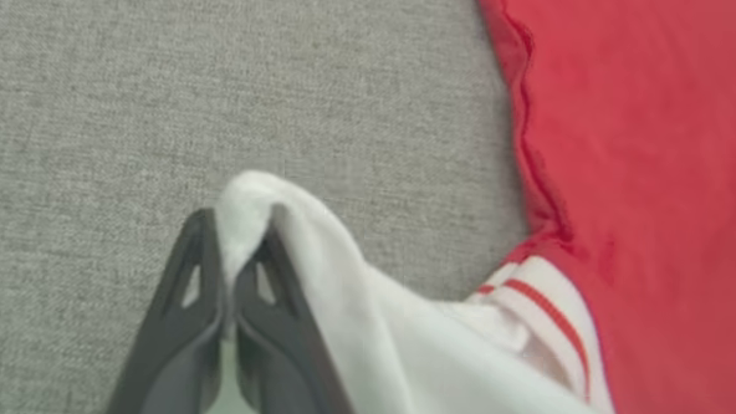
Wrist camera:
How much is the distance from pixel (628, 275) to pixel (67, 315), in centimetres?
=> Just about 13 centimetres.
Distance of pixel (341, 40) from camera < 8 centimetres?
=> No.
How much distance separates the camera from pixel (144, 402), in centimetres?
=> Looks like 6 centimetres.
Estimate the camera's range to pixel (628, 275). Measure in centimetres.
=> 16 centimetres.
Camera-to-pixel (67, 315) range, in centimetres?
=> Roughly 11 centimetres.
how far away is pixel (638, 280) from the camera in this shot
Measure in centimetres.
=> Estimated at 16 centimetres.
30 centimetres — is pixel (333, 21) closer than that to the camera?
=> Yes.
